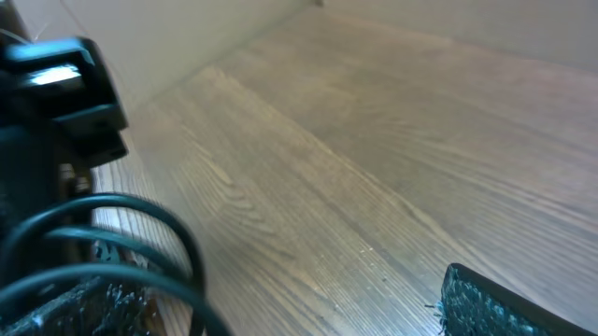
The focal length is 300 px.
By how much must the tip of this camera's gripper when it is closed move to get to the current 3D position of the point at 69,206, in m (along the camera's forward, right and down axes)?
(0.008, -0.077, -0.021)

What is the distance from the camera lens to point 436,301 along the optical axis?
12.68 inches

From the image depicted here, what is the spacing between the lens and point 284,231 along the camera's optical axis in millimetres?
433

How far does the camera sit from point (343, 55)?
70.2 centimetres

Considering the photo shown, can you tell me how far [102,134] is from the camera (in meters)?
0.140

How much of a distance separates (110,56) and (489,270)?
84.9 cm

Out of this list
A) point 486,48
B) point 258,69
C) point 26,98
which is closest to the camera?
point 26,98

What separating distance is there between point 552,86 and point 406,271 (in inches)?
15.32

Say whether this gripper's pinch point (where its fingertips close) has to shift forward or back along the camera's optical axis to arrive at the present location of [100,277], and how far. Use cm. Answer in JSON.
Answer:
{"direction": "back", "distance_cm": 1.8}

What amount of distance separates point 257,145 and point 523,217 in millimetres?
418

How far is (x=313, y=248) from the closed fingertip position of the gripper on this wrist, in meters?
0.318

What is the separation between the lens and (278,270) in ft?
1.301

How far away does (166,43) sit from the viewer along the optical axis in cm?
77.6

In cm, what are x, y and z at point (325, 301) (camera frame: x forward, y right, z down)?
(35.3, 3.4, 15.9)

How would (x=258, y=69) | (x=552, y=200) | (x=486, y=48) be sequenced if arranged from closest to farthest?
1. (x=552, y=200)
2. (x=486, y=48)
3. (x=258, y=69)

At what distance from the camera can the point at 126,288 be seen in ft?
0.279

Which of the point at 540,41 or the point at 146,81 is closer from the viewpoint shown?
the point at 540,41

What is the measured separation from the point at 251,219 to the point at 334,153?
17.2 centimetres

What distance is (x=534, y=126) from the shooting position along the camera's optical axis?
1.418 feet

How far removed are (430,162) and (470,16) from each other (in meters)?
0.345

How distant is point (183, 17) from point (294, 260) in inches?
27.18

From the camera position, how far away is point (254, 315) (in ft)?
1.200

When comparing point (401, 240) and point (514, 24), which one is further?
point (514, 24)

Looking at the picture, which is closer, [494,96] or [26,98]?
[26,98]

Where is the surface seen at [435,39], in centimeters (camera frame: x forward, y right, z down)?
(64.2, 29.7, -27.1)

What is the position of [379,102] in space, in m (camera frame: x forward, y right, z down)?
(0.560, 0.154, -0.119)

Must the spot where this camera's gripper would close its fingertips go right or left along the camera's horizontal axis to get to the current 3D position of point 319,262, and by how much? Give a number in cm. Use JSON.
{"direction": "right", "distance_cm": 2.9}
